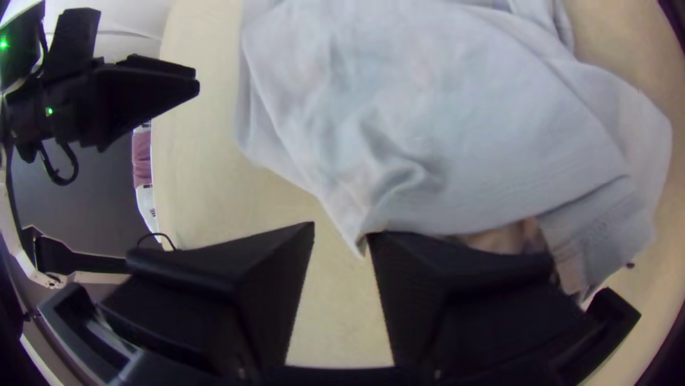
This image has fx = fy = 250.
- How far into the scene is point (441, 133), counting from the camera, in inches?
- 5.3 in.
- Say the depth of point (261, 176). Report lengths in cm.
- 25.5 cm.
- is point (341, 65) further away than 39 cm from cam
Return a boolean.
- False
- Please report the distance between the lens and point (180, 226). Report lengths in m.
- 0.447 m.
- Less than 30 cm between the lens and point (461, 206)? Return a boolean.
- True
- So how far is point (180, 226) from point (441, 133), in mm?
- 546 mm.
